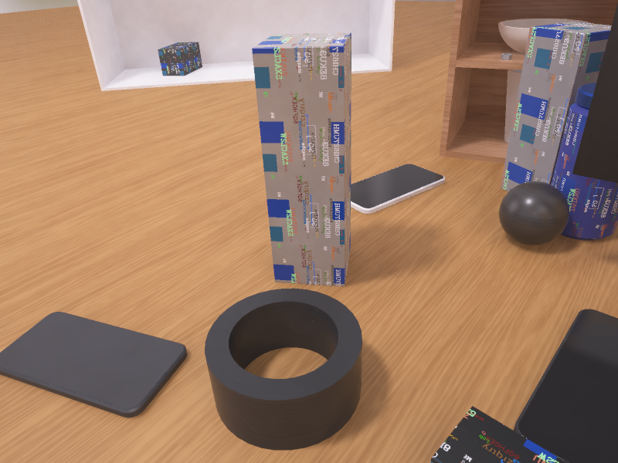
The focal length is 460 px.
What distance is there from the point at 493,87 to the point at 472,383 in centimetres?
60.8

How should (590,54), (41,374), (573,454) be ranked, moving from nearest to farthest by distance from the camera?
(573,454) → (41,374) → (590,54)

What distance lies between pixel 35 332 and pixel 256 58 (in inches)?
11.58

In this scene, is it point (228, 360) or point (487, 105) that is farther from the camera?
point (487, 105)

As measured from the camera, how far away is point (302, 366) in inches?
14.15

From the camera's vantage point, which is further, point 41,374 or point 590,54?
point 590,54

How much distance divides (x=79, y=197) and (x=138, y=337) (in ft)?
1.13

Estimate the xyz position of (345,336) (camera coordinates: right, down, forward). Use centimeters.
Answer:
(2.5, 7.2, 31.8)

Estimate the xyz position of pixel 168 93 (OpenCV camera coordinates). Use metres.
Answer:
(-0.352, -0.344, 1.154)

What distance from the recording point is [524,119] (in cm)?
55.1

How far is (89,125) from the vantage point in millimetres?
945

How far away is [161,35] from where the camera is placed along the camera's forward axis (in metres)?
1.39

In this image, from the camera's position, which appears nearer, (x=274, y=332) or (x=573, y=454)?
(x=573, y=454)

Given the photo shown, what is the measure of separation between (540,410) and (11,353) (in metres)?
0.40

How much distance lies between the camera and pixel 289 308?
1.169ft

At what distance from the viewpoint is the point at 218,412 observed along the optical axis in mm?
323

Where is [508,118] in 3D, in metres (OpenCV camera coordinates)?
(0.309, -0.175, 0.715)

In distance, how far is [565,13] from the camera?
2.285 ft

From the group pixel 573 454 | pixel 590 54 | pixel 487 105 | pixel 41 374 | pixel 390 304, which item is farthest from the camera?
pixel 487 105

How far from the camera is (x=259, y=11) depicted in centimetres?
139.0

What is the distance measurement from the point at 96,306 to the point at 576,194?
0.49 metres

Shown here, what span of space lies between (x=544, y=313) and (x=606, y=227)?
155mm

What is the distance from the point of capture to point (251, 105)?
1.03m
